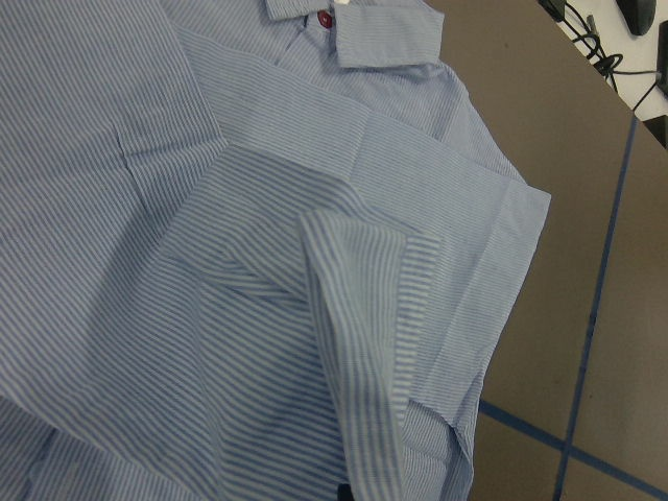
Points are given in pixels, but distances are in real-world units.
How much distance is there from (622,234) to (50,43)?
55.1cm

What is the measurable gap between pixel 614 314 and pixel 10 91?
54.6 cm

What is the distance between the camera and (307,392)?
0.181 m

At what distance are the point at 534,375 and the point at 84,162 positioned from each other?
0.388 metres

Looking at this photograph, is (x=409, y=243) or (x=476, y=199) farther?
(x=476, y=199)

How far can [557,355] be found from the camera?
0.450m

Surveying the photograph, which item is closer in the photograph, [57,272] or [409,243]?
[409,243]

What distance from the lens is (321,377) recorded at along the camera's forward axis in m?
0.181

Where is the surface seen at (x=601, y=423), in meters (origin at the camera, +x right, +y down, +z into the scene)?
(0.263, 0.167, 0.476)

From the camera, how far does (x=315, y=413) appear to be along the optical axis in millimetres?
178

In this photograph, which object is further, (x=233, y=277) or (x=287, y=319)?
(x=233, y=277)

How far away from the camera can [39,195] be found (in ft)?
0.774

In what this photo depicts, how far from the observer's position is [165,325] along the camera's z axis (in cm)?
23.5

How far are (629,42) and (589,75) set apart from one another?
38.8 cm

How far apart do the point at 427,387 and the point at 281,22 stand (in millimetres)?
273

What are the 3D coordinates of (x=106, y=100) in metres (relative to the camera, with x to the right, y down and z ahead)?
(-0.121, -0.082, 0.259)

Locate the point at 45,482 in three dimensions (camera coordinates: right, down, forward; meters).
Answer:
(-0.132, 0.105, 0.220)

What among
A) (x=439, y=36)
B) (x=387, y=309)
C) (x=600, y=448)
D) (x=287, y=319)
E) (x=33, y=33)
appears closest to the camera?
(x=387, y=309)

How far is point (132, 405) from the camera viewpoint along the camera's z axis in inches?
8.65

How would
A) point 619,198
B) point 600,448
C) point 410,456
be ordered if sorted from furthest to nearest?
point 619,198
point 600,448
point 410,456

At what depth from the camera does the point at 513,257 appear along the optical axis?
41.1cm

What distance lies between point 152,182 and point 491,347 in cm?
27.8

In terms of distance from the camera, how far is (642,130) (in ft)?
1.914
